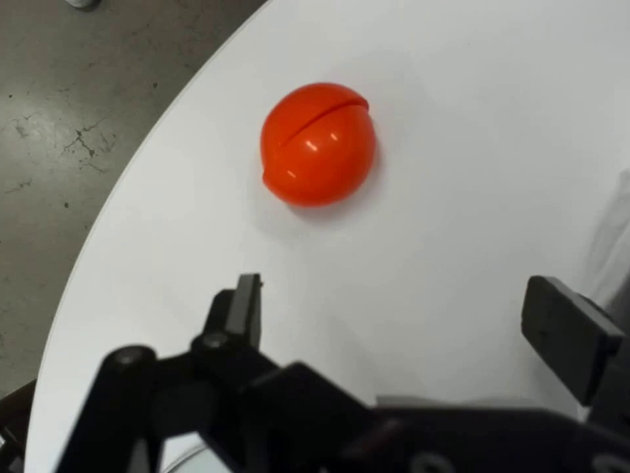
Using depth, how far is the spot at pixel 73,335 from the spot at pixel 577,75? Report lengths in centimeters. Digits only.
33

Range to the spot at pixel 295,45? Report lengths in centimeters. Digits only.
26

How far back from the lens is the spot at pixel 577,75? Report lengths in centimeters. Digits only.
23

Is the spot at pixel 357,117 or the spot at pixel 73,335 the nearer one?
spot at pixel 357,117

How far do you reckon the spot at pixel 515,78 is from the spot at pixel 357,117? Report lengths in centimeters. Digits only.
8

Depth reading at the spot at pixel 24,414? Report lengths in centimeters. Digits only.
67

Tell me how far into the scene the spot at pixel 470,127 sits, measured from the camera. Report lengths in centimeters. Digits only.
24

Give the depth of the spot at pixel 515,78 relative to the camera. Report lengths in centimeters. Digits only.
24

